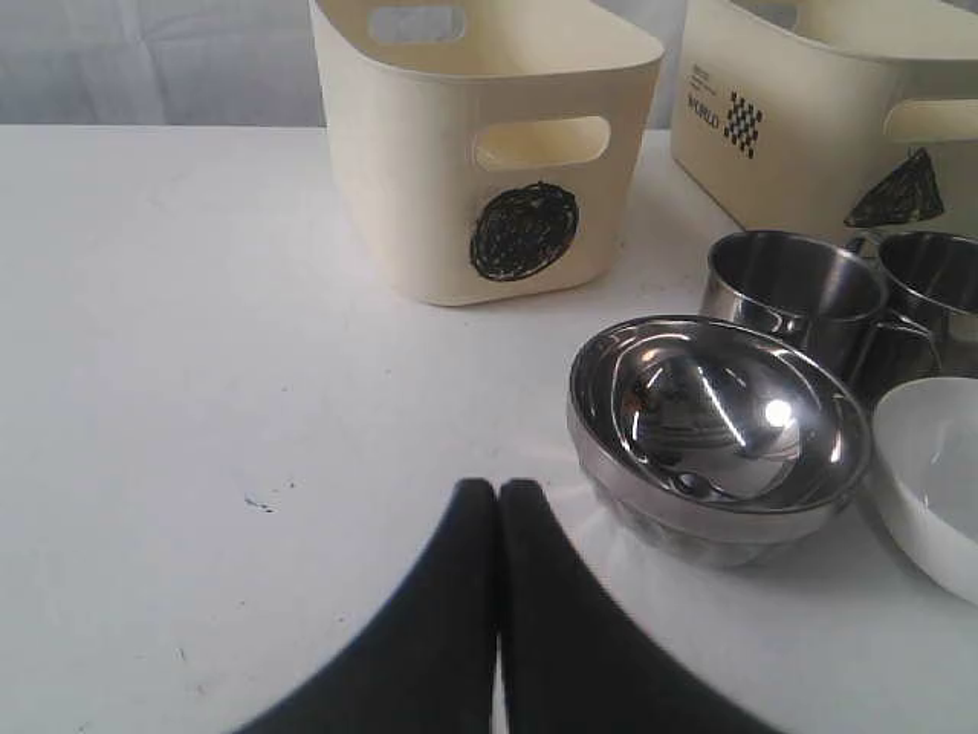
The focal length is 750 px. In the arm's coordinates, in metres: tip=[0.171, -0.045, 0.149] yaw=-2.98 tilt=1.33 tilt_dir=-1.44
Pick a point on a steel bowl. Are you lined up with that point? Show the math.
Steel bowl: pixel (718, 436)
Where the gripper would land if it went straight down: below the picture
Error right in the picture ≈ 0.105 m
Error up in the picture ≈ 0.152 m
Picture right, in the arm's axes = (cos(yaw), sin(yaw)) = (cos(-2.98), sin(-2.98)) = (-0.987, -0.161)
Picture up, in the arm's axes = (-sin(yaw), cos(yaw)) = (0.161, -0.987)
Move = error right · picture right + error up · picture up = 0.105 · (-0.987, -0.161) + 0.152 · (0.161, -0.987) = (-0.079, -0.167) m
Goal = tip + move = (0.171, -0.045) + (-0.079, -0.167) = (0.092, -0.212) m
Length of the move = √((-0.079)² + (-0.167)²) = 0.185 m
Lined up (within 0.02 m)? 0.185 ≥ 0.02, so no
